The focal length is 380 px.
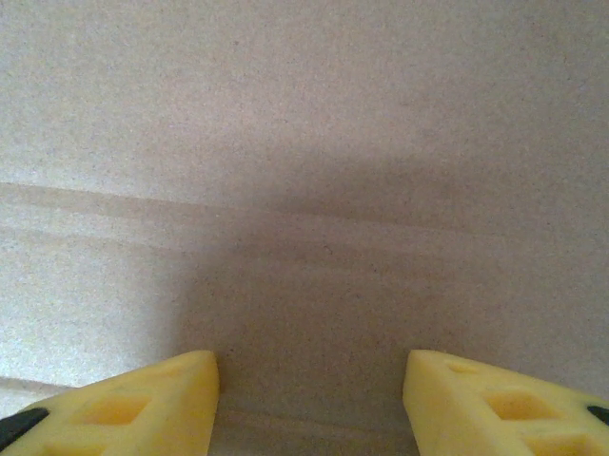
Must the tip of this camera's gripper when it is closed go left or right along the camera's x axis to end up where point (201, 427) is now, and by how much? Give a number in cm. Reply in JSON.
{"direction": "left", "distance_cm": 2.4}

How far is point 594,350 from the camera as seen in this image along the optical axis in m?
0.087

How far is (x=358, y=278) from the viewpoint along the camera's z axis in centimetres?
8.8

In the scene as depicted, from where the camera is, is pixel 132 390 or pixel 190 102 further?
pixel 190 102

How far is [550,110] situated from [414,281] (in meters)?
0.051

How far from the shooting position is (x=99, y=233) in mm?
94

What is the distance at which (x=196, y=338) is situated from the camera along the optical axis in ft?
0.301

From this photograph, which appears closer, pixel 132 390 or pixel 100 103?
pixel 132 390

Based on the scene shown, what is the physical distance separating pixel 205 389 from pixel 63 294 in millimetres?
45

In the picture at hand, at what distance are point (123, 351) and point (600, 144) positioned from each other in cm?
12.6

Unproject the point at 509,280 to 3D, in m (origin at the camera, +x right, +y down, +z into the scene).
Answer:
(0.049, 0.012, 0.088)

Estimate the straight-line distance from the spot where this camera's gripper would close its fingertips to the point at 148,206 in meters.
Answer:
0.058

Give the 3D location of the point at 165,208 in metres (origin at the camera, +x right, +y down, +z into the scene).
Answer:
(-0.035, -0.006, 0.093)

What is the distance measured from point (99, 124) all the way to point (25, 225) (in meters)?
0.032

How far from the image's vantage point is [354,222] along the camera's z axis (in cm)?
9.0

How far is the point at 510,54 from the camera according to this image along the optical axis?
0.088 m

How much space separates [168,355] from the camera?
0.093 metres

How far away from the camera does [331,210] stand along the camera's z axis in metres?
0.091

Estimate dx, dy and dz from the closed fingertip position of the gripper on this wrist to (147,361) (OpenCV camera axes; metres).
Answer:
(-0.042, -0.002, 0.001)

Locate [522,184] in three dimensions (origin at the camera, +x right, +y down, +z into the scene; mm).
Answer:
(51, -11, 88)

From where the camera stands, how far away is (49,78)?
95 millimetres

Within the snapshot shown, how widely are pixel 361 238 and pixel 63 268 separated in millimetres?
75

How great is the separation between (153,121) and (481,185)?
0.266 feet
